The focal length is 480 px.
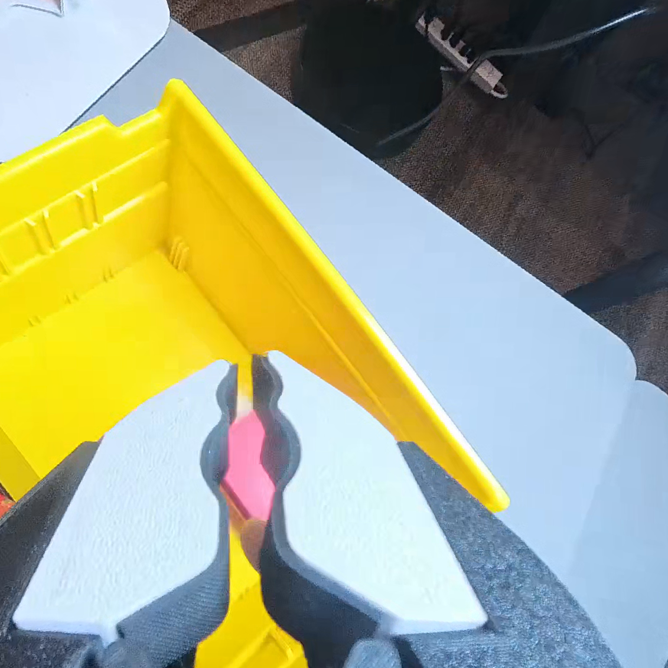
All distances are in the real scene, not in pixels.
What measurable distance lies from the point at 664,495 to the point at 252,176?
0.379 meters

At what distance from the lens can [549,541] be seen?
31.5 centimetres

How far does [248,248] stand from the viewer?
0.722 ft

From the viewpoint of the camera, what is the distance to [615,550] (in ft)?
1.162

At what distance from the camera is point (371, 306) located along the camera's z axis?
31.8 centimetres

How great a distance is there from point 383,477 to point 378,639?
0.101 ft

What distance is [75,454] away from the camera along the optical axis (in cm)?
8.2

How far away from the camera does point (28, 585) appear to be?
57mm

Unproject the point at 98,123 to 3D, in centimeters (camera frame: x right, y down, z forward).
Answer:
(-8.9, -7.7, 17.6)

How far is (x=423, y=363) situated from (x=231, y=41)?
122.9 cm

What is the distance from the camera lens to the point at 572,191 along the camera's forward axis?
151.6 cm

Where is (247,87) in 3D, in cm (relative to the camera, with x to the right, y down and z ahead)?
(-6.2, -15.9, 33.3)

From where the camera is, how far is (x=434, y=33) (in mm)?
1404

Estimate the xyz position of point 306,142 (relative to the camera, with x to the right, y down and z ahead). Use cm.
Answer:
(-2.3, -12.4, 33.7)

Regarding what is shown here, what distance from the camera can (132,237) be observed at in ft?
0.798
